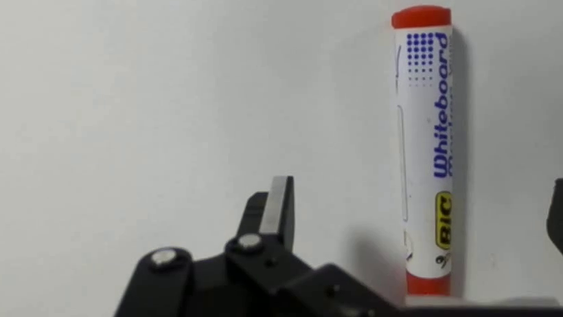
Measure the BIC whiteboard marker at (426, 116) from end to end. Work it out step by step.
Real span ≈ 10.9 cm
Edges: (420, 5), (436, 297)
Apparent span = √((436 − 420)² + (297 − 5)²) = 292 px
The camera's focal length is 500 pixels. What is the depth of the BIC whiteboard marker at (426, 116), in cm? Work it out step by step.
Distance from the camera = focal length × real span ÷ apparent span = 500 × 10.9 ÷ 292 = 18.7 cm
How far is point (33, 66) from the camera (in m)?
0.199
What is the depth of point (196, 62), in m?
0.194
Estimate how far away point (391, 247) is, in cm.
20.6
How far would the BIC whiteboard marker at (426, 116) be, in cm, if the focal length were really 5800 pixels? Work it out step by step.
Distance from the camera = focal length × real span ÷ apparent span = 5800 × 10.9 ÷ 292 = 216.5 cm
